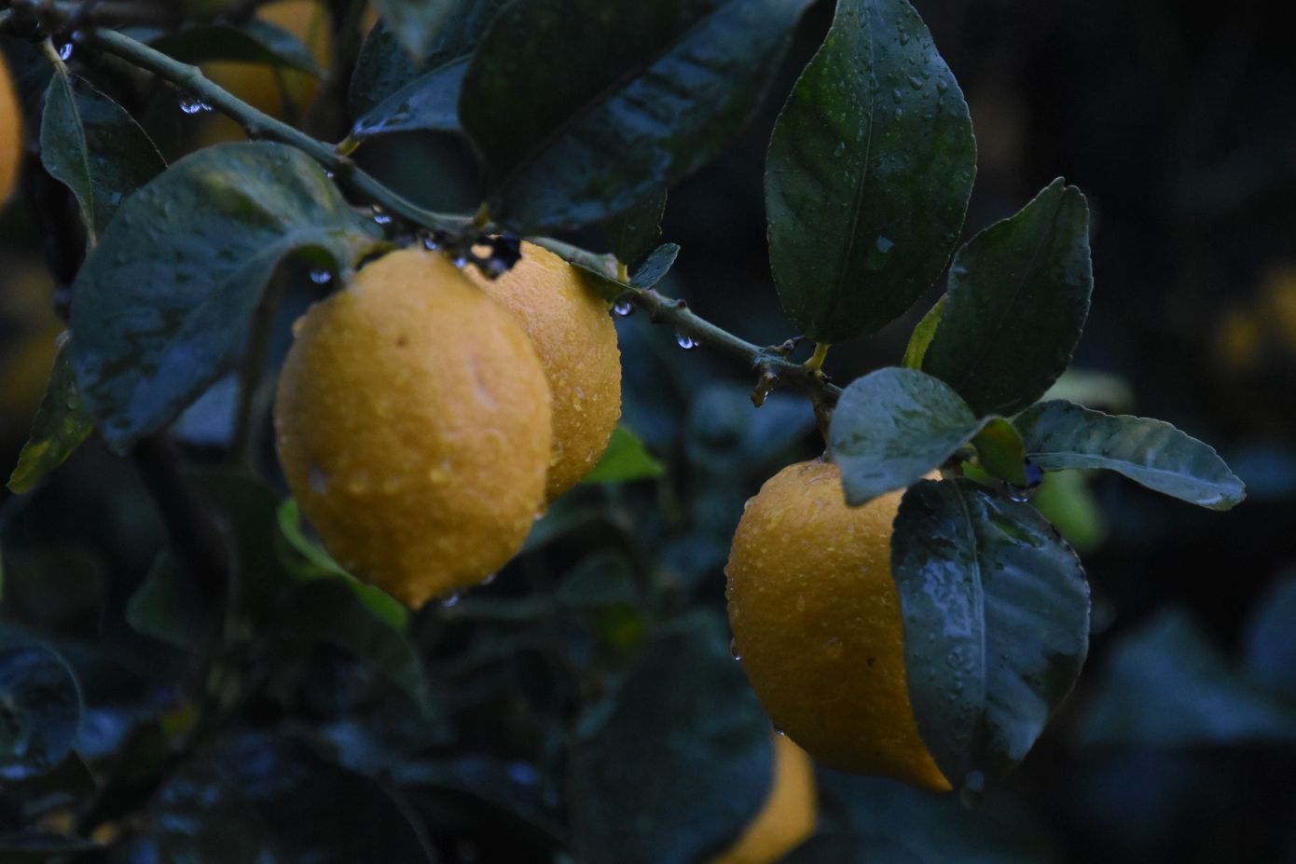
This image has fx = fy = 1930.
Find the depth of the yellow lemon near (415, 428). In metres, please. Round it. Format: JSON -> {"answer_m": 0.42}
Please check if the dark green leaf near (985, 624)'s width goes beyond 0.023 m. Format: JSON -> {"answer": true}
Estimate the yellow lemon near (415, 428)'s real width, not how big it looks in the image. In metres, please. Round it. Format: JSON -> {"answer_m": 0.06}
